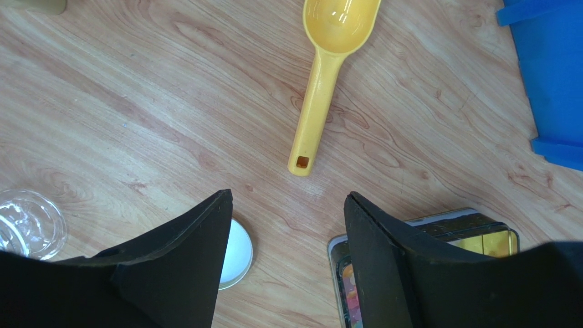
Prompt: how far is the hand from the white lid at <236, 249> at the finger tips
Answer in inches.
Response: 7.1

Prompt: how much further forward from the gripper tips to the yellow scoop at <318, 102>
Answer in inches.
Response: 4.7

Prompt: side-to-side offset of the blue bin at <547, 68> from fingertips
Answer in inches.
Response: 9.2 right

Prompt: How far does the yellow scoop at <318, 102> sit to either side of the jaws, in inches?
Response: 1.1 right

